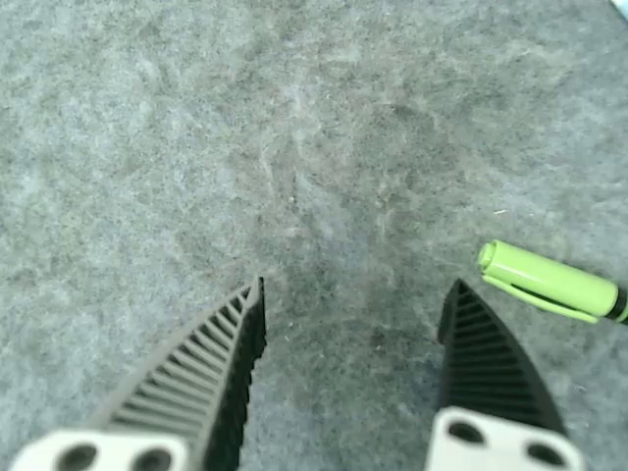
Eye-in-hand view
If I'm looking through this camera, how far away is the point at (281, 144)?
131 millimeters
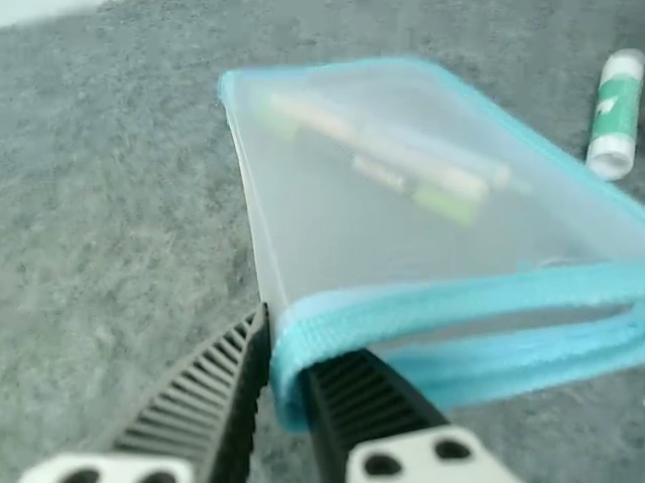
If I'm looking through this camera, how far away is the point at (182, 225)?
187 millimeters
